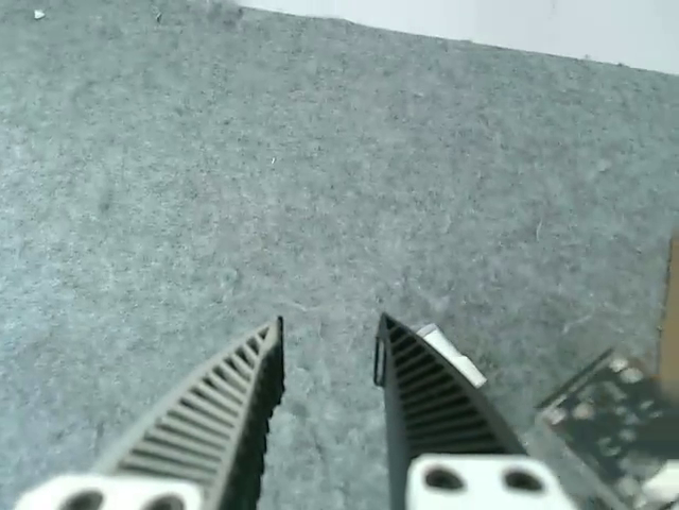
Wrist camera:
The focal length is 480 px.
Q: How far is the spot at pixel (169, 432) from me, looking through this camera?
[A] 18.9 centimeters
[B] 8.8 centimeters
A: B
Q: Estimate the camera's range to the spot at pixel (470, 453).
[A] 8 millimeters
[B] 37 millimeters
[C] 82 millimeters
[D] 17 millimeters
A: C
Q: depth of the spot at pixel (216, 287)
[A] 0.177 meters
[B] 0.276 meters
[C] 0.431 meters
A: B
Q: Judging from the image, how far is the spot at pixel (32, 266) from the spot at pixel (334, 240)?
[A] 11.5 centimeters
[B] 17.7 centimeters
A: B
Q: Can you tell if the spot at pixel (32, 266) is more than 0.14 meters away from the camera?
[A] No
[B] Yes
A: B
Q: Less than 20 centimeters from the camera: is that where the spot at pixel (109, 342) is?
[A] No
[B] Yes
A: A
